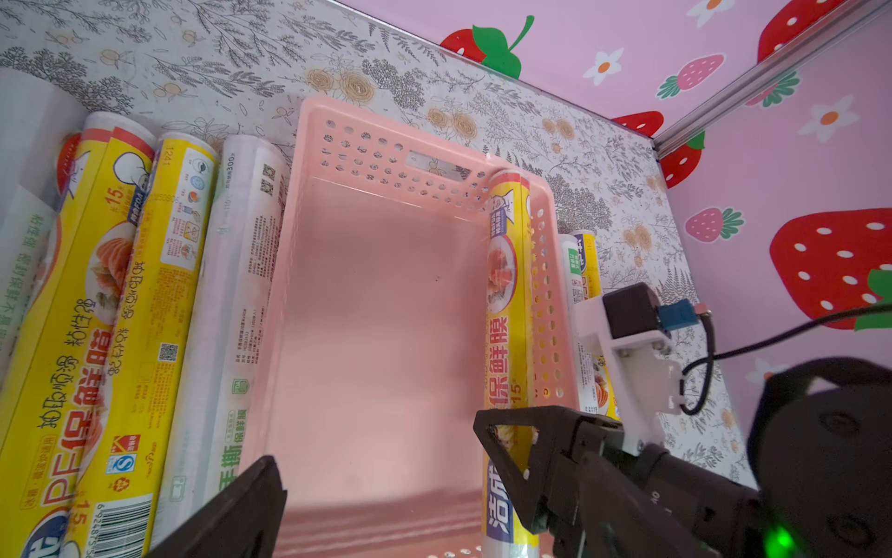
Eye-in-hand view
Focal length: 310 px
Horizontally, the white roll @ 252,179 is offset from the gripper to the left.
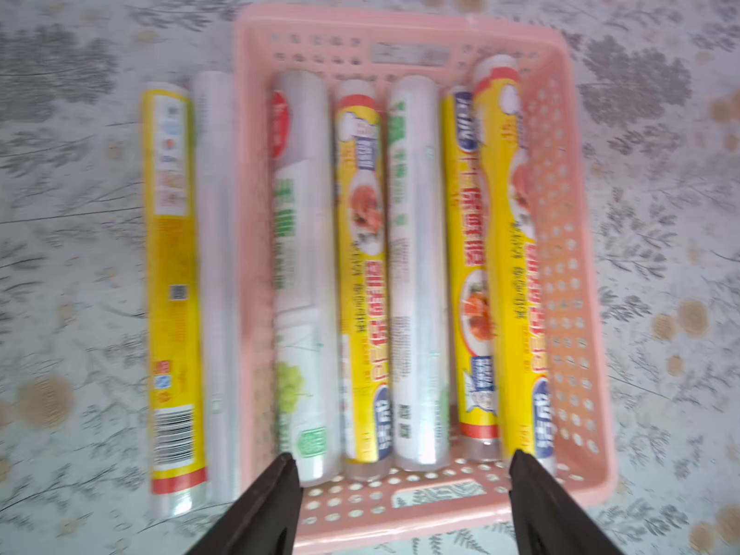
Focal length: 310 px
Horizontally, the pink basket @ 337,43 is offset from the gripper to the left.
